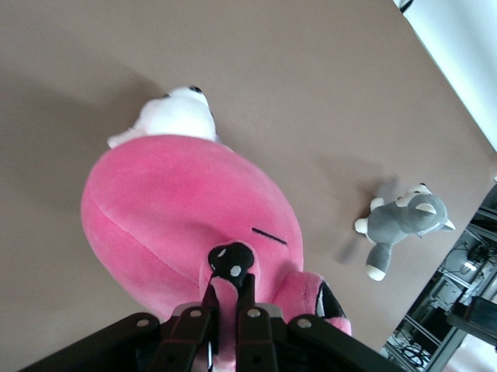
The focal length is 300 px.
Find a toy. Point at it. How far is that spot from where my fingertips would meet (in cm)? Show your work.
Where the fingertips would meet: pixel (232, 302), depth ≈ 16.4 cm
Toy: pixel (180, 213), depth ≈ 18.0 cm
Forward = object depth - fingertip depth = 18.0 - 16.4 = 1.6 cm
Right of the fingertips ≈ -3.2 cm
Down from the fingertips ≈ -4.8 cm
Total distance = √(forward² + right² + down²) = √(1.6² + (-3.2)² + (-4.8)²) = 6.0 cm
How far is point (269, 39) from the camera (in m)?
0.539
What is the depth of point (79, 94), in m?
0.443
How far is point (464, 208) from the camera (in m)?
1.034
